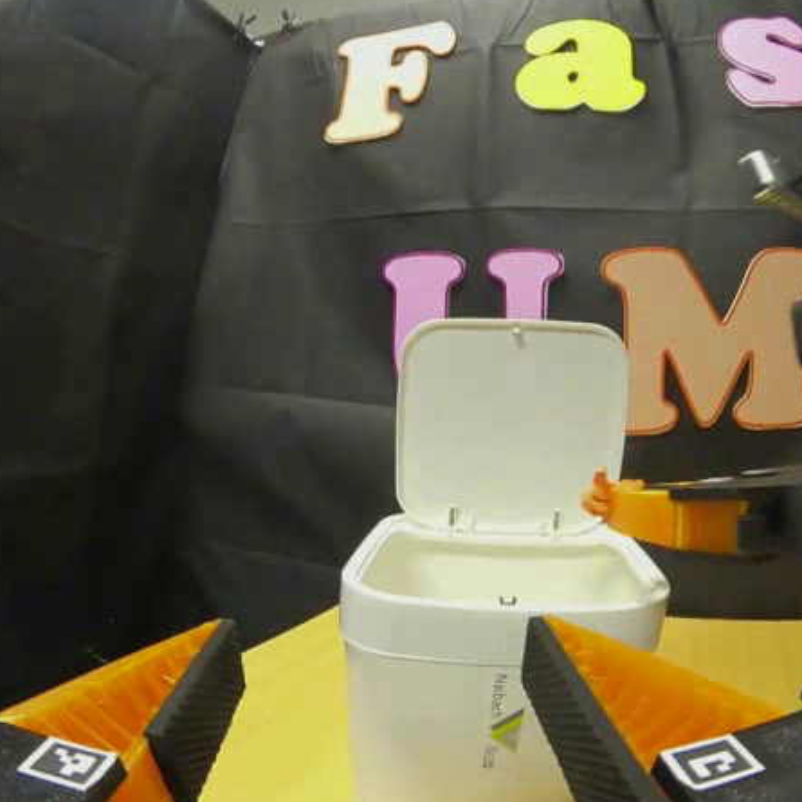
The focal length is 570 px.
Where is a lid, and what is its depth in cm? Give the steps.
Pixel: (514, 388)
Endpoints: (397, 422), (624, 430)
Size in the image = √((624 − 397)² + (430 − 422)²) = 227 px
Real size ≈ 18.2 cm
Depth = focal length × real size / size in the image = 570 × 18.2 / 227 = 45.7 cm
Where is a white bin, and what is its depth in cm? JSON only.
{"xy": [491, 554], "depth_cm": 43.1}
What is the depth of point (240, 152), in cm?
110.3
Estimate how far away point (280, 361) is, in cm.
100.3
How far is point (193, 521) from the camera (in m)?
1.092
